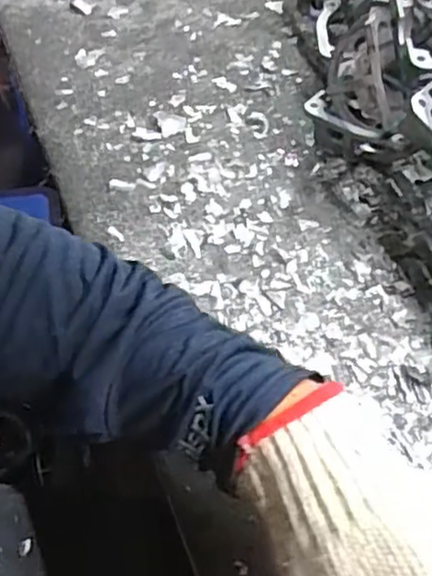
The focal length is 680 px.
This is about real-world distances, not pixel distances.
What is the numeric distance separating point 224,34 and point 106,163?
0.616ft

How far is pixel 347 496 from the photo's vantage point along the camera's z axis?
0.257m

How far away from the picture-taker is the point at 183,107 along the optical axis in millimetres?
533

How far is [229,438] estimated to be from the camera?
27.5 centimetres

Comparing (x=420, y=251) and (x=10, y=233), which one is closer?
(x=10, y=233)

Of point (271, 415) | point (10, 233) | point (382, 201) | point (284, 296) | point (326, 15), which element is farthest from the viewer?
point (326, 15)

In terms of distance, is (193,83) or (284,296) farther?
(193,83)

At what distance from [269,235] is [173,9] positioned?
0.939 feet

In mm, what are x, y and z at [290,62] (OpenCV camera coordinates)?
(62, -191, 572)

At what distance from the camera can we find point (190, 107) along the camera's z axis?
53.3 centimetres

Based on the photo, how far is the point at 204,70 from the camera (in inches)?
22.42

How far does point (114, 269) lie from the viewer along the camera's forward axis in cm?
31.0

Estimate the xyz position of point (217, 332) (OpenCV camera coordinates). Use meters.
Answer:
(0.001, 0.020, 0.311)

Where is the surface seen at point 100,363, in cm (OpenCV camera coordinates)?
(-4.9, 3.2, 28.7)

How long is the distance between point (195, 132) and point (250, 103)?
0.186 feet

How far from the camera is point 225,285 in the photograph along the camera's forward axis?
0.432 meters

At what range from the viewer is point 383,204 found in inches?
18.82

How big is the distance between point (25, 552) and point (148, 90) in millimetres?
361

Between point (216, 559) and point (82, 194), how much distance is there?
0.858 feet

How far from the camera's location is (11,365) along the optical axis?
306 millimetres

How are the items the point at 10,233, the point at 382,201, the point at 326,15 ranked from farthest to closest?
the point at 326,15
the point at 382,201
the point at 10,233

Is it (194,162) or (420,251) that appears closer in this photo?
(420,251)

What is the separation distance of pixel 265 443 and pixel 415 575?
0.069 metres
